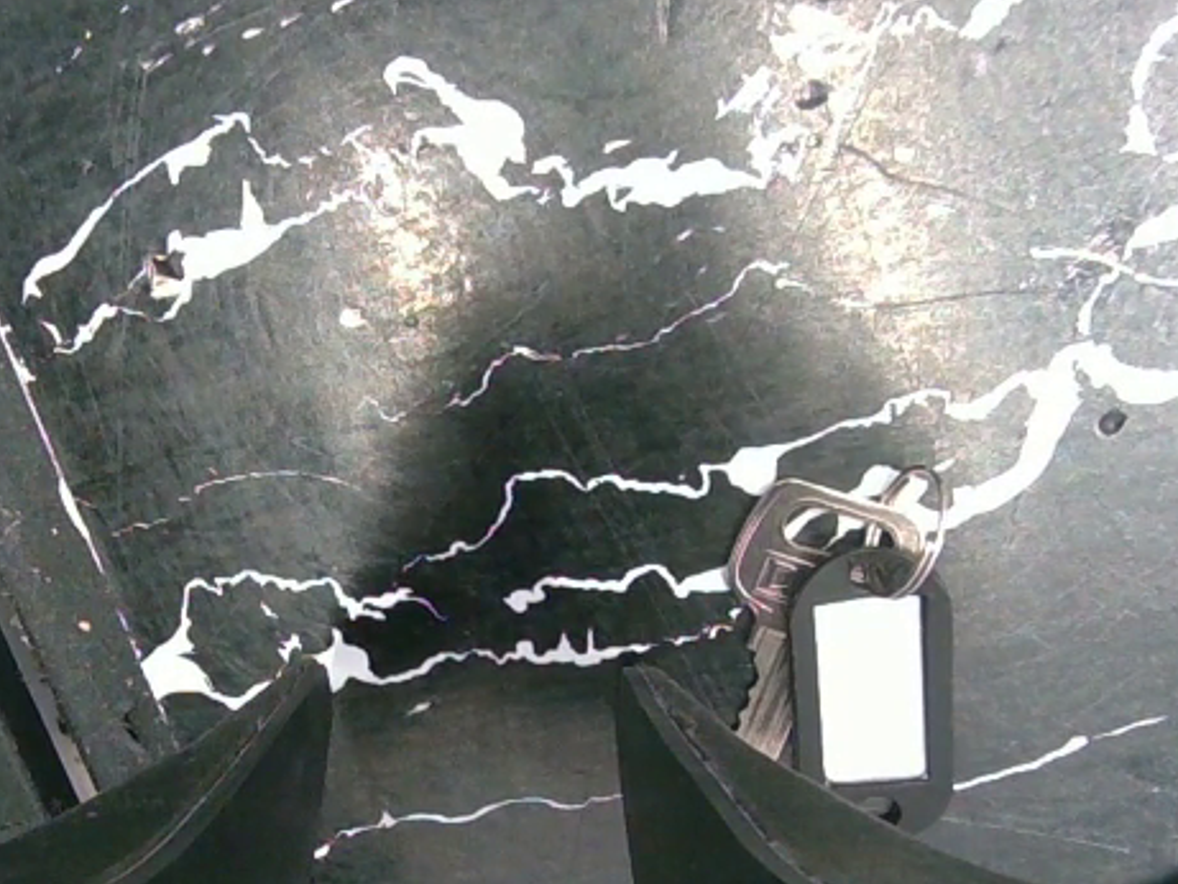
- the white label real width: 14 mm
- lens-to-white label distance: 140 mm
